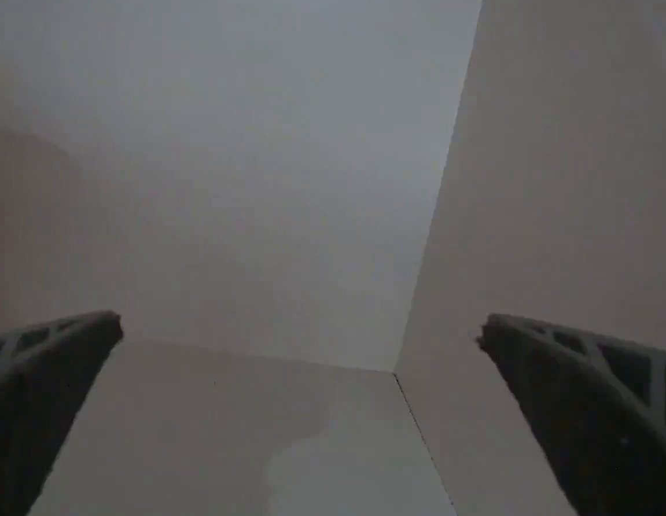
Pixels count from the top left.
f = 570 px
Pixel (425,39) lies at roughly 437 mm from the camera.
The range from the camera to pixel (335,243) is 491 mm.
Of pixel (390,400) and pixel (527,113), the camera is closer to pixel (527,113).
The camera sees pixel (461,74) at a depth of 450 mm.
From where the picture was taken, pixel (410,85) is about 449 mm away.
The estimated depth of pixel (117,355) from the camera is 471 mm.
